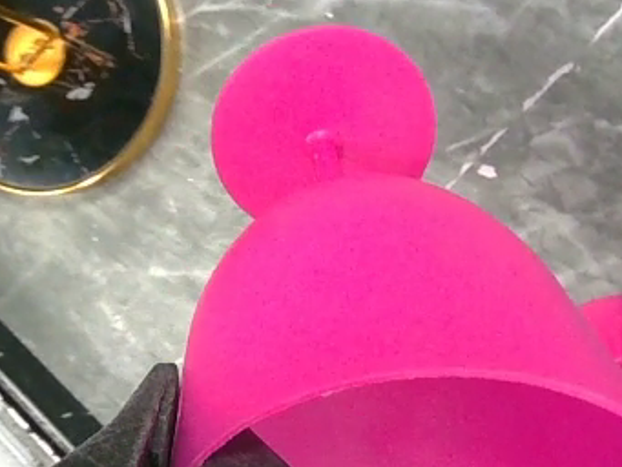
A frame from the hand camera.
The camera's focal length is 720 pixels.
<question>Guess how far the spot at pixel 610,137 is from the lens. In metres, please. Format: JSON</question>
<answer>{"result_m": 0.373}</answer>
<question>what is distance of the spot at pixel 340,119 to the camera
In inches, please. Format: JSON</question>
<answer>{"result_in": 9.6}</answer>
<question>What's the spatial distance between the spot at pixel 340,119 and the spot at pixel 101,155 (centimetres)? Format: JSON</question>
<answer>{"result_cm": 18.7}</answer>
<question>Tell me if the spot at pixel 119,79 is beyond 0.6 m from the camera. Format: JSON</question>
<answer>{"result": false}</answer>
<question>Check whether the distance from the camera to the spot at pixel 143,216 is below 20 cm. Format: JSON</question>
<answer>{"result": false}</answer>
